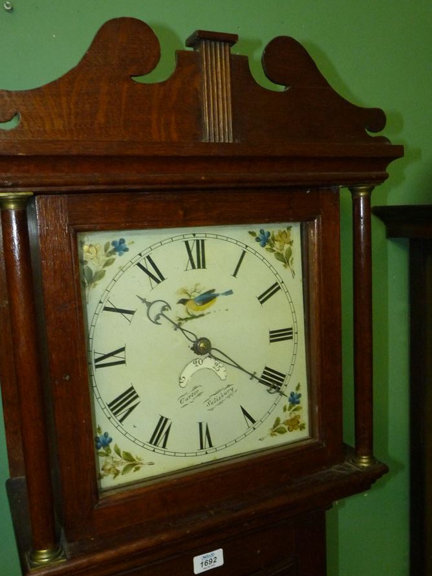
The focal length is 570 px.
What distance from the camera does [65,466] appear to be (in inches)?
27.1

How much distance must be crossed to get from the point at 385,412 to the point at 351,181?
0.57m

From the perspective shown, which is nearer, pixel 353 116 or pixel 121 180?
pixel 121 180

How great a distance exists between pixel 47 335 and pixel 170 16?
56 cm

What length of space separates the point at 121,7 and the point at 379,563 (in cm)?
117

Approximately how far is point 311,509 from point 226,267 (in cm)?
39

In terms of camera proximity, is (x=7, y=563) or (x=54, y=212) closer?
(x=54, y=212)

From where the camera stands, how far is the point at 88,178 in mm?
654

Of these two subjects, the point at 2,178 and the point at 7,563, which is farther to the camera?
the point at 7,563

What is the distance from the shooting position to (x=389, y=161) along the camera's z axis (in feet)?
2.78

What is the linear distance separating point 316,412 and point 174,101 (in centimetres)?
49

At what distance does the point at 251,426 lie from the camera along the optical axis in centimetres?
82

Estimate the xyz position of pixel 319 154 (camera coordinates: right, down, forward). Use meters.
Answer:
(0.14, -0.18, 0.77)

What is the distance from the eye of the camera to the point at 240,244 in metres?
0.79

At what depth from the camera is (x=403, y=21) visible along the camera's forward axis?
1.11 metres

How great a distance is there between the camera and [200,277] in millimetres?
762

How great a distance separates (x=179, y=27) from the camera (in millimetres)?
919

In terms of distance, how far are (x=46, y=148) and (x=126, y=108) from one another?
0.11 m

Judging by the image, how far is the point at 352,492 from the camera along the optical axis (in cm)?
86

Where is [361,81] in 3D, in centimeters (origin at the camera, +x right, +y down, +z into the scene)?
(28, -39, 108)

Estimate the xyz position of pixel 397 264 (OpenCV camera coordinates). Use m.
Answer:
(0.37, -0.05, 1.15)
